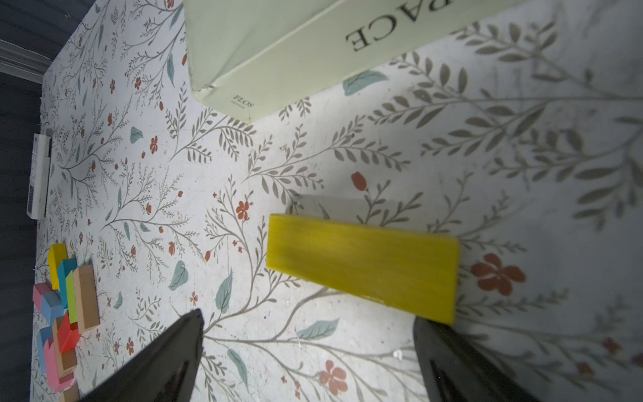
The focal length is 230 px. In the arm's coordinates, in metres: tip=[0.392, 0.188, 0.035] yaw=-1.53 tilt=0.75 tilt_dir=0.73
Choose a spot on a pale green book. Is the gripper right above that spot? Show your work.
Pale green book: at (260, 45)
Going straight down, the gripper lands at: (338, 306)
Gap right in the picture ≈ -0.016 m
Gap up in the picture ≈ 0.113 m
Picture right, in the arm's axes = (cos(yaw), sin(yaw)) = (cos(-1.53), sin(-1.53)) = (0.041, -0.999)
Picture up, in the arm's axes = (-sin(yaw), cos(yaw)) = (0.999, 0.041)
Move = gap right * picture right + gap up * picture up = -0.016 * (0.041, -0.999) + 0.113 * (0.999, 0.041) = (0.112, 0.021) m
Target = tip + move = (0.392, 0.188) + (0.112, 0.021) = (0.504, 0.209) m
Length of the move = sqrt(0.112^2 + 0.021^2) = 0.114 m
Lined up (within 0.02 m)? 0.114 >= 0.02, so no
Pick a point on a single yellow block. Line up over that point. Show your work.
Single yellow block: at (362, 265)
Going straight down, the gripper lands at: (338, 306)
Gap right in the picture ≈ 0.018 m
Gap up in the picture ≈ 0.023 m
Picture right, in the arm's axes = (cos(yaw), sin(yaw)) = (cos(-1.53), sin(-1.53)) = (0.041, -0.999)
Picture up, in the arm's axes = (-sin(yaw), cos(yaw)) = (0.999, 0.041)
Move = gap right * picture right + gap up * picture up = 0.018 * (0.041, -0.999) + 0.023 * (0.999, 0.041) = (0.024, -0.017) m
Target = tip + move = (0.392, 0.188) + (0.024, -0.017) = (0.416, 0.171) m
Length of the move = sqrt(0.024^2 + (-0.017)^2) = 0.029 m
Lined up to begin with (within 0.02 m)? 0.029 >= 0.02, so no
